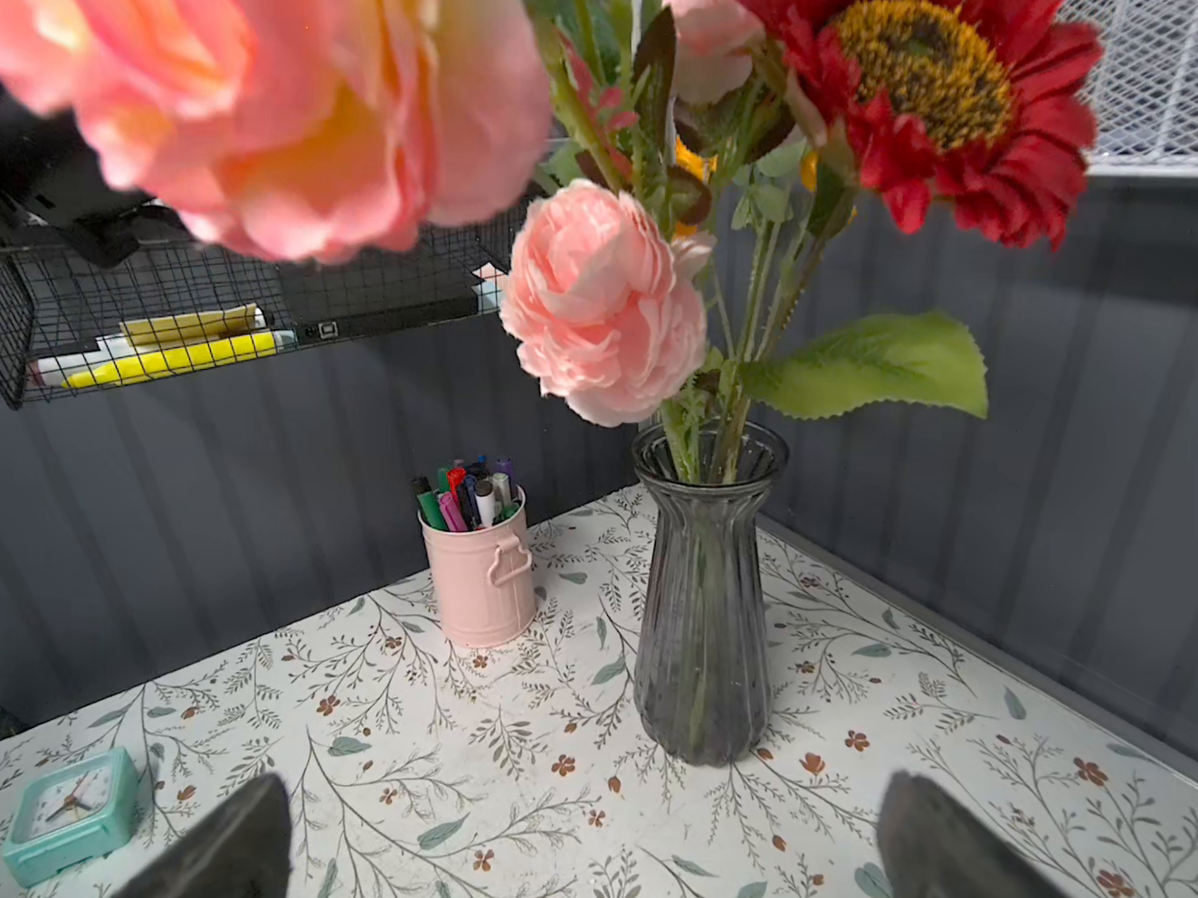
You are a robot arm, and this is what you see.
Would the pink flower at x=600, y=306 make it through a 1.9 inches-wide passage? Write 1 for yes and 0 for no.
0
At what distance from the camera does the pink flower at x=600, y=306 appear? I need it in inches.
7.6
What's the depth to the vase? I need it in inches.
16.1
